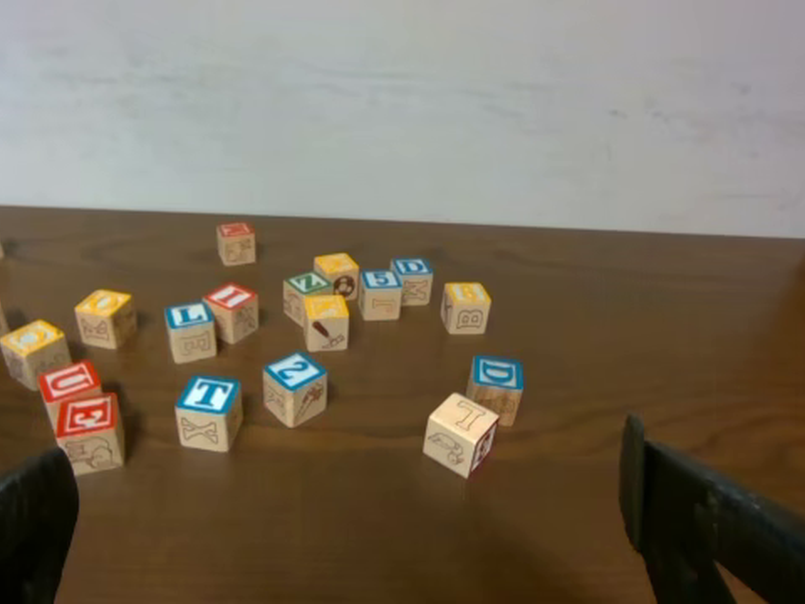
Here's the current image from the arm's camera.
Query: select one, left or right: which side of the yellow-faced cube at x=104, y=311 is the ball block at x=462, y=421 on in the picture?
[1] left [2] right
Result: 2
Query: I need the image direction: is the ball block at x=462, y=421 up or down from the yellow-faced cube at x=104, y=311 in this shot?
[1] up [2] down
Result: 2
Query: Would going 90 millimeters forward leave the gripper's fingertips short of the ball block at x=462, y=421?
[1] Yes [2] No
Result: 1
